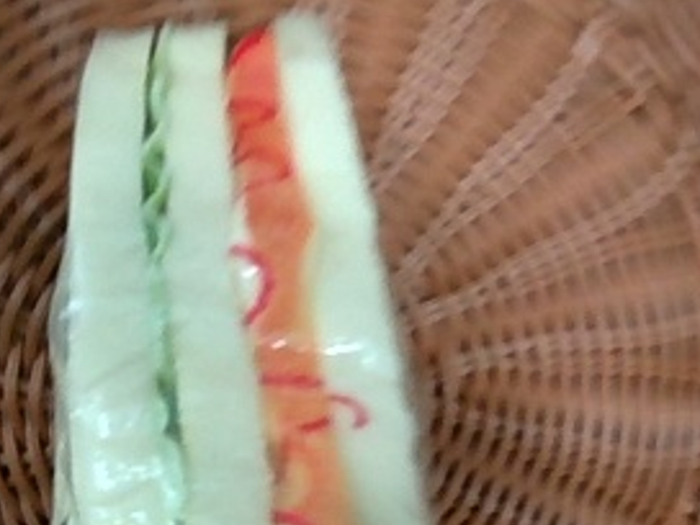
1. how far apart the sandwich seen at 243,477 and point 469,284
Answer in m.
0.098 metres.
2. how far apart point 559,490 and point 189,271
Answer in m.
0.121 metres.
3. how far apart point 289,135 and point 119,467
Answer in m.
0.067 metres.
